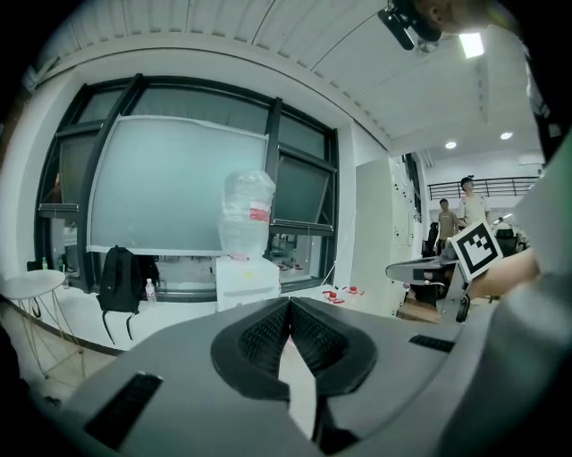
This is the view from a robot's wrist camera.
Question: What is the distance between the camera and the dispenser at <248, 280>?
Answer: About 585mm

Question: How far away from the viewer does the point at <274, 203> sit?
Answer: About 1325mm

Question: From this vantage point, how far off is the point at <371, 228>?
Answer: About 1247mm

